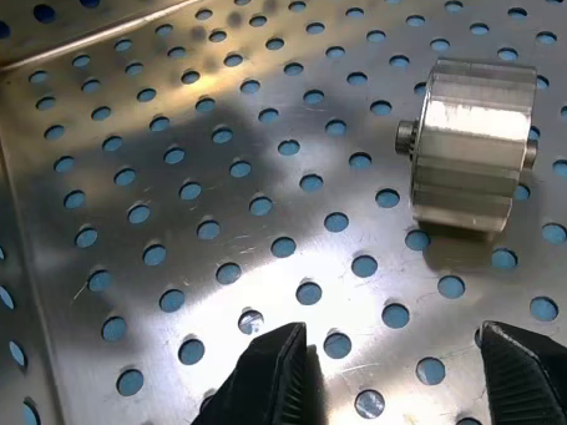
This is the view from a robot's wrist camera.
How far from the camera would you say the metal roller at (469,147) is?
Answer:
10.6 centimetres
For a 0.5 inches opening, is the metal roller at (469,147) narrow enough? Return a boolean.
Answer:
false
